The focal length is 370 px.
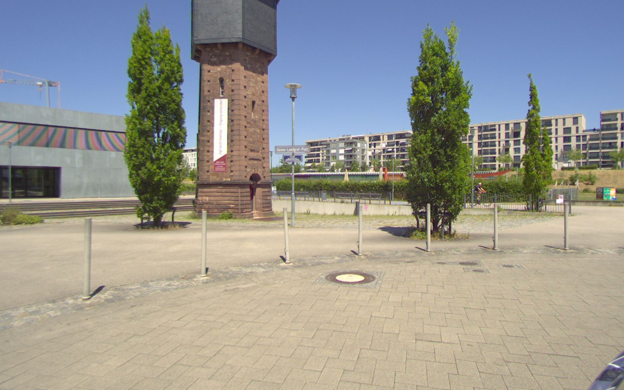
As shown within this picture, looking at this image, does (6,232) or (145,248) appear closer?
(145,248)

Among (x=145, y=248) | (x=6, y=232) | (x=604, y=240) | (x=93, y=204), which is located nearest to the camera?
(x=145, y=248)

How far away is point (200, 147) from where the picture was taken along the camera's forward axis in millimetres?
26846

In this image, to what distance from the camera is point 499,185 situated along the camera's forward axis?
32.7 m

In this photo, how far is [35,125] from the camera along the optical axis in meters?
34.6

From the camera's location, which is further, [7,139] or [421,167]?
[7,139]

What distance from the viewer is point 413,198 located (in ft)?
31.8

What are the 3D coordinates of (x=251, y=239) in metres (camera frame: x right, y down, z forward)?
(-1.49, 1.06, 9.25)

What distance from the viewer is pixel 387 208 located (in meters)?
25.3

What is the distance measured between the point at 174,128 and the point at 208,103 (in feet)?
52.1

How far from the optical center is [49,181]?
1744 inches

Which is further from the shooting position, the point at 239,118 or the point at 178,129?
the point at 239,118

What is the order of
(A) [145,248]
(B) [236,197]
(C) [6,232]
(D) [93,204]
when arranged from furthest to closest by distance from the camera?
(D) [93,204] > (B) [236,197] > (C) [6,232] > (A) [145,248]

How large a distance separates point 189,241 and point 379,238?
15.3 ft

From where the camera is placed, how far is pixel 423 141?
9.41 metres

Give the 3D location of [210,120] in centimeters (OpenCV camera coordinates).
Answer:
(-735, -519, 2684)

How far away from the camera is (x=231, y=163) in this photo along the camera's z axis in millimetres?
26572

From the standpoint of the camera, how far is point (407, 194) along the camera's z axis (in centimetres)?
1009

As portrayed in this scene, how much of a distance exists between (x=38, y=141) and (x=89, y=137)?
4.10 metres

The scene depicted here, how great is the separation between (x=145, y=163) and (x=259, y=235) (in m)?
4.40

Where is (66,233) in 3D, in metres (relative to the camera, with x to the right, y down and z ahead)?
(-6.59, 0.99, 10.19)

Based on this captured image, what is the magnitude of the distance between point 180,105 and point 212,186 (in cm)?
1446

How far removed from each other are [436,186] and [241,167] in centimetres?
1920
